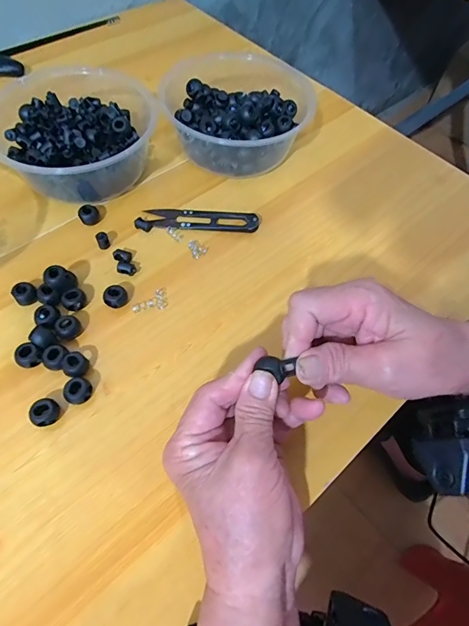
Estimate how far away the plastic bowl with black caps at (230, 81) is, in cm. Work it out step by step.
Edge pixels: (158, 98), (316, 98)
Real span ~ 15.3 cm
Apparent span = 316 - 158 = 158 px
Focal length ~ 390 px
Distance = focal length * real span / apparent span = 390 * 15.3 / 158 = 37.8 cm
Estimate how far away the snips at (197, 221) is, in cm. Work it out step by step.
Edge pixels: (135, 219), (260, 222)
Real span ~ 10.9 cm
Apparent span = sqrt((260 - 135)**2 + (222 - 219)**2) = 125 px
Distance = focal length * real span / apparent span = 390 * 10.9 / 125 = 34.0 cm
